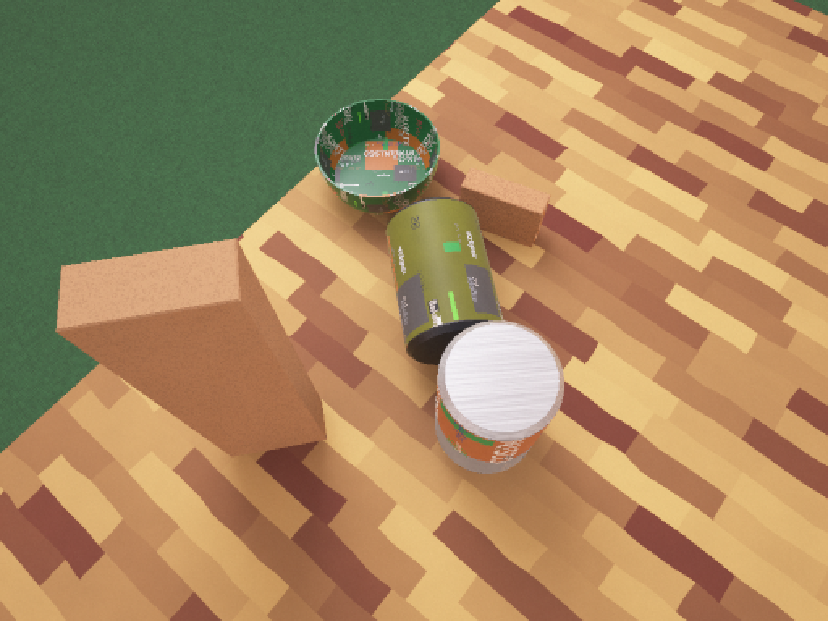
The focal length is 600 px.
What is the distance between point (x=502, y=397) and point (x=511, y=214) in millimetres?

191mm

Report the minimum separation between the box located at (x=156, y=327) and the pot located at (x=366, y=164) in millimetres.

161mm

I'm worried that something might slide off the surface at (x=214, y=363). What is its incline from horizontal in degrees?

90 degrees

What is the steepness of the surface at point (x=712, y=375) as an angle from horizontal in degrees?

0 degrees

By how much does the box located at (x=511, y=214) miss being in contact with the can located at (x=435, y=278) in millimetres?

15mm

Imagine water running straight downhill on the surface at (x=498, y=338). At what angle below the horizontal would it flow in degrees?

0 degrees

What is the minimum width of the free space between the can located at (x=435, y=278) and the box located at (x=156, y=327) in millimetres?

70mm

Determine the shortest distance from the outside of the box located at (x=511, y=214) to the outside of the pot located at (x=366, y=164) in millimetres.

29mm

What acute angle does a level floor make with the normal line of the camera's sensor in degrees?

65 degrees

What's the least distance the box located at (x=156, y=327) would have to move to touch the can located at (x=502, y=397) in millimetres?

80mm

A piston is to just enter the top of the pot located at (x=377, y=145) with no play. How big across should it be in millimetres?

102mm

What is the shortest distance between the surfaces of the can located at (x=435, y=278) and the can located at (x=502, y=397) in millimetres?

12mm

